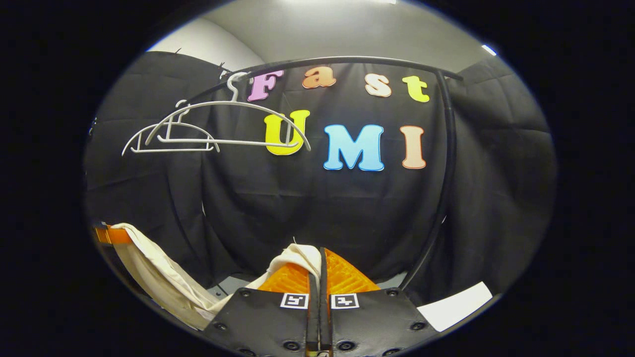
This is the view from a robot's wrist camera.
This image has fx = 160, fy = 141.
The surface at (312, 121) and the surface at (436, 126): distance?
Answer: Around 80.9 cm.
The surface at (385, 97) and the surface at (402, 111): distance?
Answer: Around 14.7 cm.
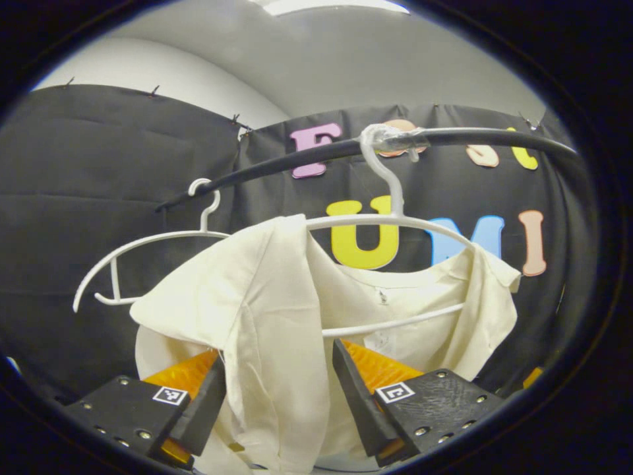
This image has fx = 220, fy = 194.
The surface at (370, 237) and the surface at (173, 249): distance?
Answer: Around 85.2 cm.
The surface at (153, 319) and the surface at (450, 159): distance?
Answer: Around 108.8 cm.
